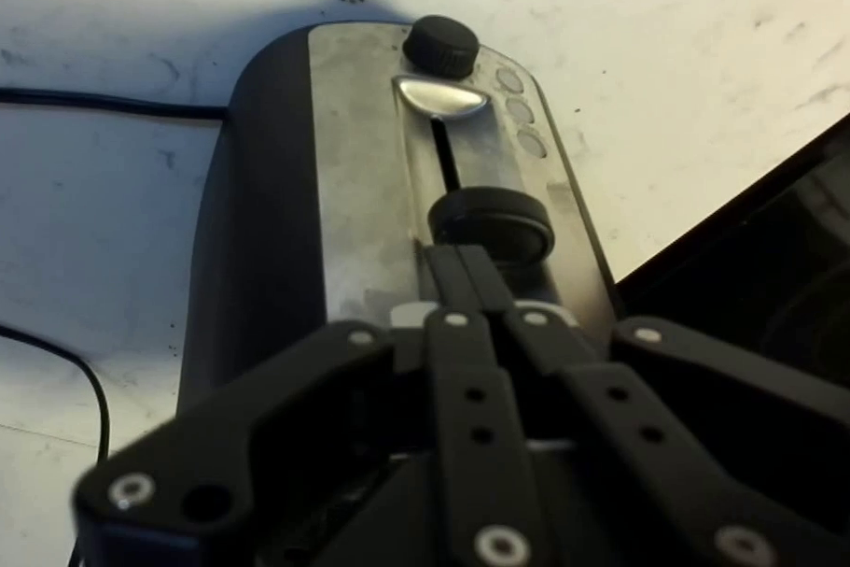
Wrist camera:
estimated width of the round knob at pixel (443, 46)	27 millimeters
